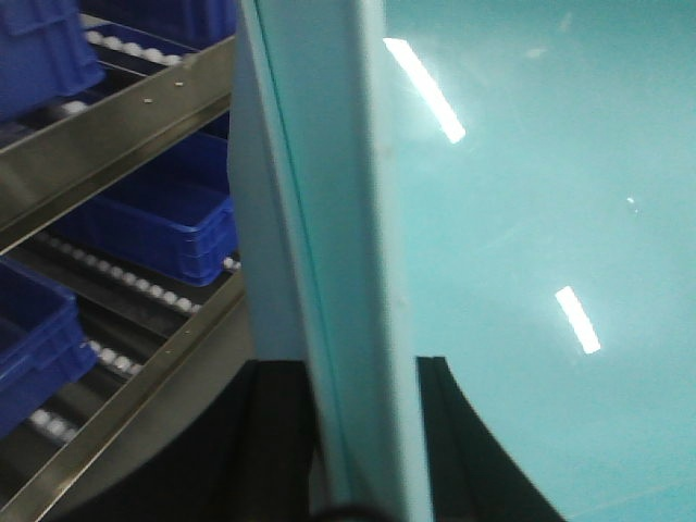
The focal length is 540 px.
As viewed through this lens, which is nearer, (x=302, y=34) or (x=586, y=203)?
(x=302, y=34)

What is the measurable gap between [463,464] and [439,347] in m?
0.114

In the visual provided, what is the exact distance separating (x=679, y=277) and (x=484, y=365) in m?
0.091

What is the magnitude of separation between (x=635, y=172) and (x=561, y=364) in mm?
87

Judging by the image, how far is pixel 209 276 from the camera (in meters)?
1.036

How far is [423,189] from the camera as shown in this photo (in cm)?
18.6

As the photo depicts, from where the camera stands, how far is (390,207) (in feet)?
0.252

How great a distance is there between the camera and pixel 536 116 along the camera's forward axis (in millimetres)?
206

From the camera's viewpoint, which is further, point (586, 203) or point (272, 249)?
point (586, 203)

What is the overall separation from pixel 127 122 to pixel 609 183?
1.839 feet

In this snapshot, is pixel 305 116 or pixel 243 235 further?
pixel 243 235

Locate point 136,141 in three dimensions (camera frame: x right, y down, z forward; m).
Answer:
(-0.242, -0.116, 0.659)

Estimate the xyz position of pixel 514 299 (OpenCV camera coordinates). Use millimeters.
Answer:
(65, 23, 195)

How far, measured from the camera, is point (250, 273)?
212 millimetres

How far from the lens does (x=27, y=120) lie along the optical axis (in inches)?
24.31

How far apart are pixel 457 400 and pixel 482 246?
4.33 inches

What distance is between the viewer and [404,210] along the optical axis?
0.595ft

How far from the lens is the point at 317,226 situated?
9.6cm

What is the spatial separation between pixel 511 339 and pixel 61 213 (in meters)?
0.549

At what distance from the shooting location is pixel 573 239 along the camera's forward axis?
209 mm

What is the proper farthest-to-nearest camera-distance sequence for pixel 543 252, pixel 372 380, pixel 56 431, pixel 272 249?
pixel 56 431 → pixel 543 252 → pixel 272 249 → pixel 372 380

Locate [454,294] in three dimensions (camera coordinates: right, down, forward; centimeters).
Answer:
(4.2, 2.0, 19.0)

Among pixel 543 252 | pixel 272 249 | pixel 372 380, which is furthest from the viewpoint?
pixel 543 252
